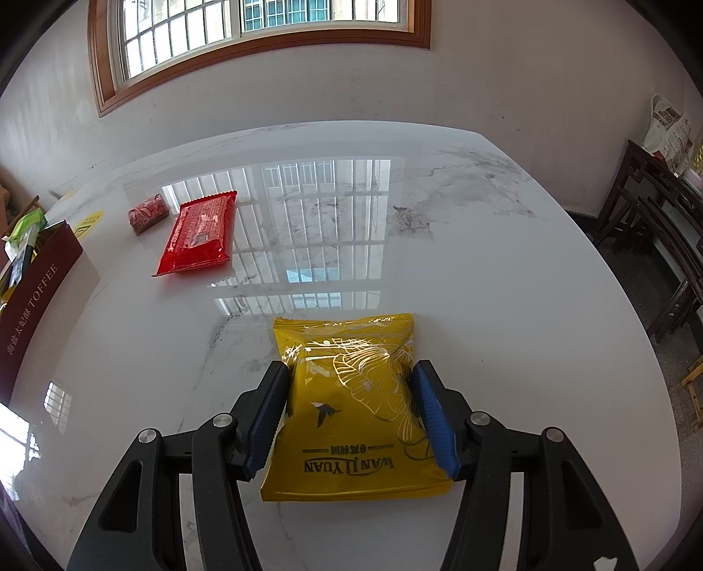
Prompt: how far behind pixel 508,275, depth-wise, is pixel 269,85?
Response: 0.598 m

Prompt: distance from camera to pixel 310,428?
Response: 0.090 m

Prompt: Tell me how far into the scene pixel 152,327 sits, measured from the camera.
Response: 0.141 m

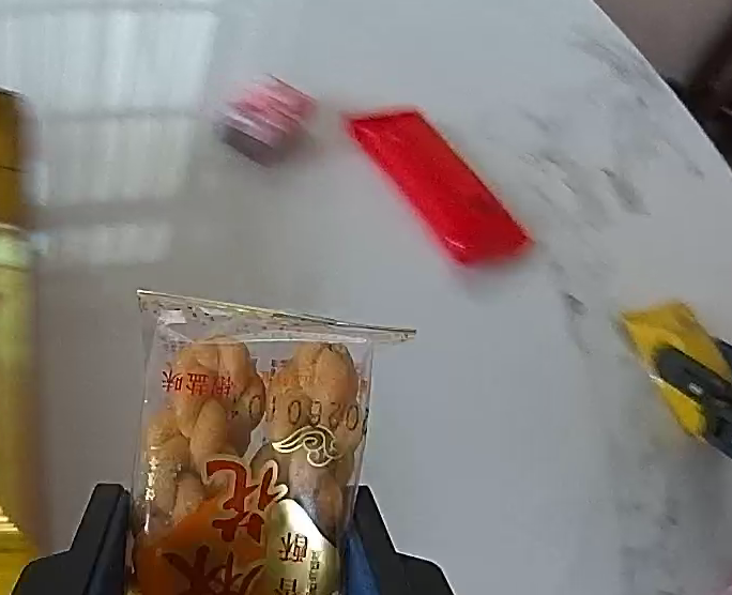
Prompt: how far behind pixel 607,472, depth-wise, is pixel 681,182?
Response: 0.204 m

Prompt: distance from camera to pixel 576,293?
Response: 0.357 m

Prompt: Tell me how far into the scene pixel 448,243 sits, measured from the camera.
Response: 0.325 m

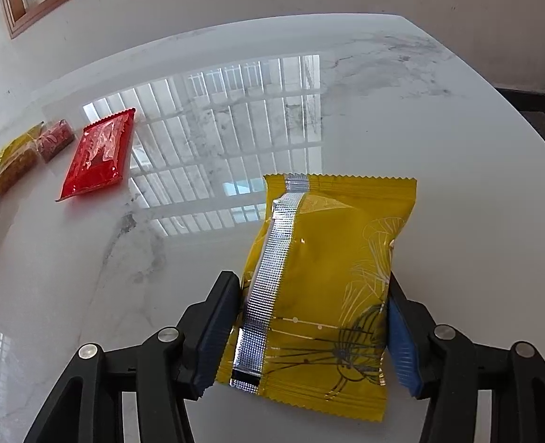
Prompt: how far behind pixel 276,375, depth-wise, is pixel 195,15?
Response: 0.762 m

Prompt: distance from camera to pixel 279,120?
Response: 0.209 m

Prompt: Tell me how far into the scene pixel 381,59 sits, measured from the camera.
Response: 0.269 m

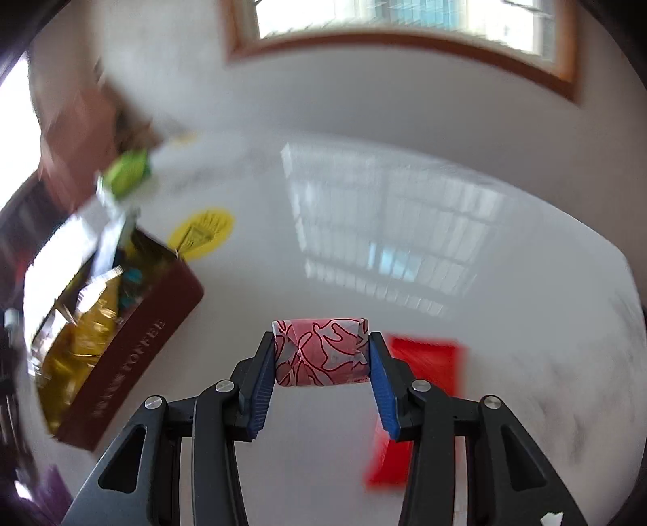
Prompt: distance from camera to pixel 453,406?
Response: 0.067 m

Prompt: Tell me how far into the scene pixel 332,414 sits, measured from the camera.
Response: 0.148 m

